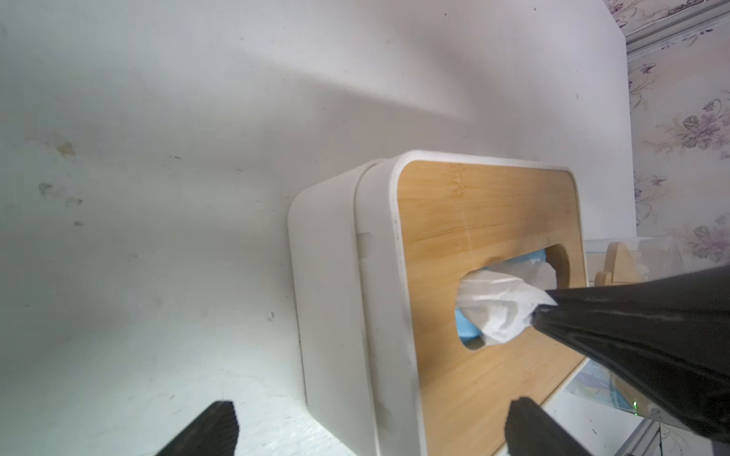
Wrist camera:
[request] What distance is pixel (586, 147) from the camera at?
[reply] Maybe 45.3 centimetres.
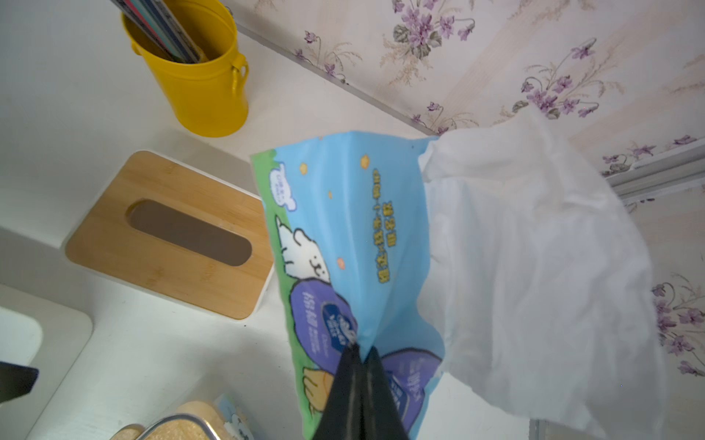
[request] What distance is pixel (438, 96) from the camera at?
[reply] Maybe 44.9 centimetres.
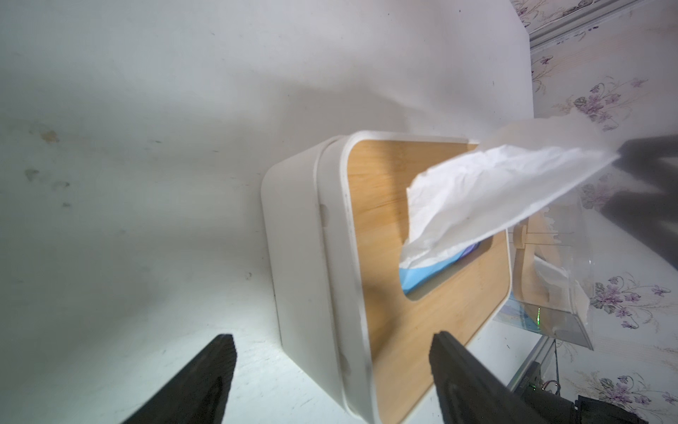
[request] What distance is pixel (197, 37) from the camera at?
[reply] Maybe 12.4 centimetres.
